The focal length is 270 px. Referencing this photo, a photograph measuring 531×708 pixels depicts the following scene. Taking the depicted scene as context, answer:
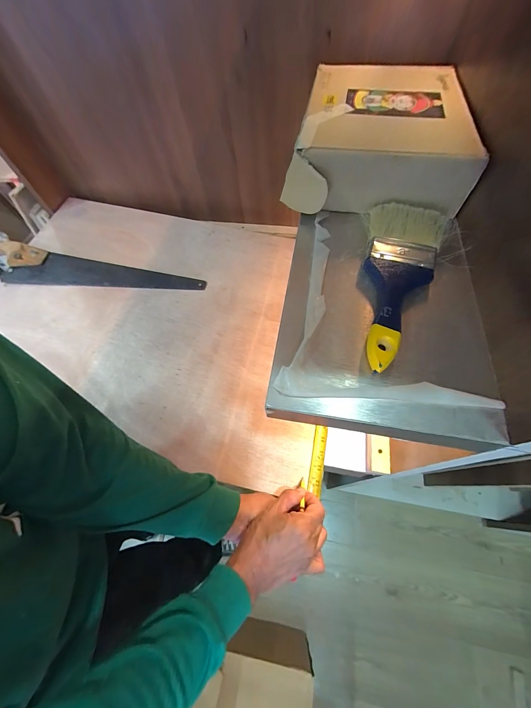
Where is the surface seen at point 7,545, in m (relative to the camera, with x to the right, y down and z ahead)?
(-0.230, 0.170, 0.242)

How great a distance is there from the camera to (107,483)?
1.000ft

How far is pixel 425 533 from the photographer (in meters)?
1.008

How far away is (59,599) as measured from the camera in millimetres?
308

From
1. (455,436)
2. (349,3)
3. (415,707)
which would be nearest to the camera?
(455,436)

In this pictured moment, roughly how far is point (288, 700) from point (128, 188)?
141.5 centimetres

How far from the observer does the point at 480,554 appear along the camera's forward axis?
970mm

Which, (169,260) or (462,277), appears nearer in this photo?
(462,277)

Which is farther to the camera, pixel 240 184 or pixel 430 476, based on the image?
pixel 430 476

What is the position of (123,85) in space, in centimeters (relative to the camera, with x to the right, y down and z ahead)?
(-31.1, -58.8, 57.8)

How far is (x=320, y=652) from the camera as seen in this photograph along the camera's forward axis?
2.887 ft

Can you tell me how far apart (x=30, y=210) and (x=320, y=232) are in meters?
0.862

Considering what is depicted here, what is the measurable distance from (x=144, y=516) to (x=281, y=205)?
2.470 feet

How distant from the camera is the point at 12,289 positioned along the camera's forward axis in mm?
629

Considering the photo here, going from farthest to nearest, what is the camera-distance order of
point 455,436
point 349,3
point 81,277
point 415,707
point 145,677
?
point 415,707
point 81,277
point 349,3
point 145,677
point 455,436

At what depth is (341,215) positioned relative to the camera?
0.356m

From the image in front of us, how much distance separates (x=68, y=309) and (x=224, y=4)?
2.321ft

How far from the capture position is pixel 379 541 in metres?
1.019

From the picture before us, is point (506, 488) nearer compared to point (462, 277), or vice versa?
point (462, 277)

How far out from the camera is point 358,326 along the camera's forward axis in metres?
0.273

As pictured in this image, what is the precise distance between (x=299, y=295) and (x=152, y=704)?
39.9 cm

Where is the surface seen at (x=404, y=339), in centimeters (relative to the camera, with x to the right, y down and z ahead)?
(13.6, -1.5, 26.1)

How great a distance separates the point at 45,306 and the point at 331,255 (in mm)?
652
